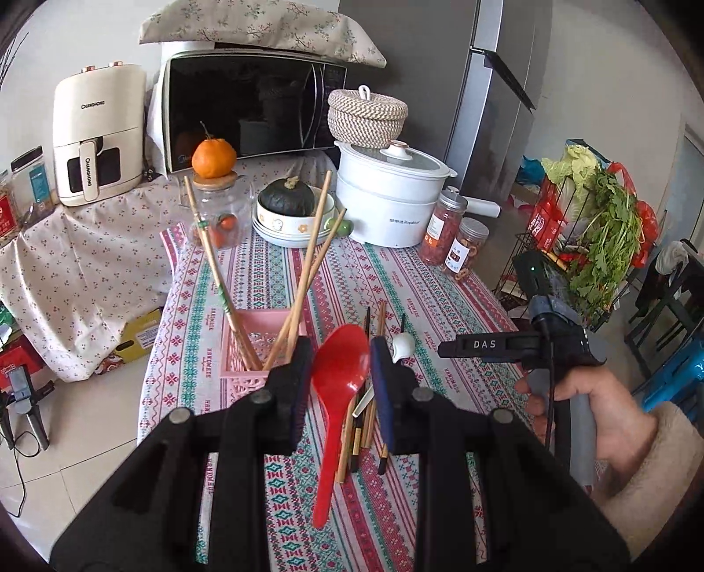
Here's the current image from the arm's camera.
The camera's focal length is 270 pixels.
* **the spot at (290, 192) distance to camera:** 0.456 metres
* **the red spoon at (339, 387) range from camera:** 0.112 metres
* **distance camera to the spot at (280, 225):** 0.451 metres
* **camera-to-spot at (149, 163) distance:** 0.464 metres
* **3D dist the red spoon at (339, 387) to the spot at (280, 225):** 0.378 metres
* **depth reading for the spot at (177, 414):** 0.063 metres
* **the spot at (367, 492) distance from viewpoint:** 0.204 metres
